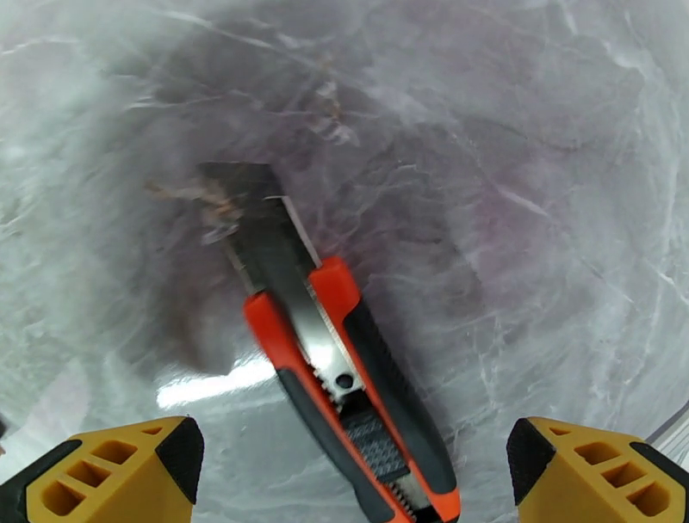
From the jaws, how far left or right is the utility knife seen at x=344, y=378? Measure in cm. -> 0.5 cm left or so.
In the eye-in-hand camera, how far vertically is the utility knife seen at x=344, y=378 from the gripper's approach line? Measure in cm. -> Go 1.3 cm up.
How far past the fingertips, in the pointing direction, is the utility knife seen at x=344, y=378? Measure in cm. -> 1.3 cm along the approach axis.
